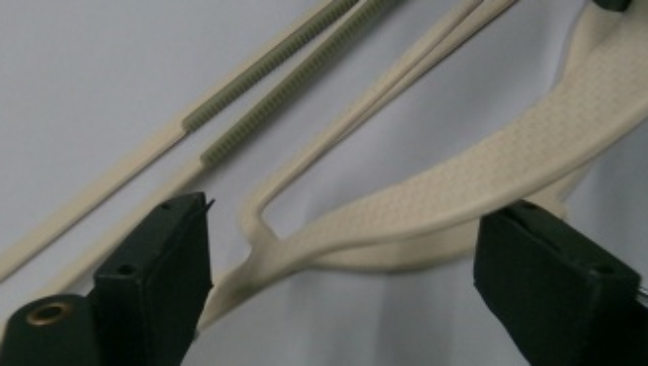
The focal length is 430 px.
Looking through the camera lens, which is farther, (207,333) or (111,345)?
(207,333)

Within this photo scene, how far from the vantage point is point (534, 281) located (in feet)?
0.259

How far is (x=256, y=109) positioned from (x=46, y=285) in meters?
0.113

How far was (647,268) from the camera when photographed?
118 millimetres

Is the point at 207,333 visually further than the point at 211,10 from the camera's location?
No

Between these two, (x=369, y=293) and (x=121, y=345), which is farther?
(x=369, y=293)

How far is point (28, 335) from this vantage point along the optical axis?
0.193 ft

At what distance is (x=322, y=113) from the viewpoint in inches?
6.64

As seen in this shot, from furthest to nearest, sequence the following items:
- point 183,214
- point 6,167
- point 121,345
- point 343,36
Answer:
point 6,167, point 343,36, point 183,214, point 121,345

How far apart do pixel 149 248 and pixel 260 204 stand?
0.273ft

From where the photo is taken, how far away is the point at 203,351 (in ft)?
0.457

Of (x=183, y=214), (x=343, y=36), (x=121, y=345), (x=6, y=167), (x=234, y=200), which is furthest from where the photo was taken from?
(x=6, y=167)

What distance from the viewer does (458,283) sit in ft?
0.420

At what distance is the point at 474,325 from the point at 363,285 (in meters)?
0.034

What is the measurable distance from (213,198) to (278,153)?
3.1 centimetres

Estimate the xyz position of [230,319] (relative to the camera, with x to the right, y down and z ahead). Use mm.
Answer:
(-31, 46, 142)

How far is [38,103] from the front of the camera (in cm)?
22.2

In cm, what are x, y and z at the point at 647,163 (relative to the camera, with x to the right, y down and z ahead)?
(9.3, -0.6, 12.9)

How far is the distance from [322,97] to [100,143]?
10.8 centimetres

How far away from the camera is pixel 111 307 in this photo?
2.62 inches

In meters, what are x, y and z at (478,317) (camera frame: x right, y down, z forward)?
(0.044, 0.038, 0.123)

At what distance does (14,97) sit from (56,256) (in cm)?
11.3

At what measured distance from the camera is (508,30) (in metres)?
0.162
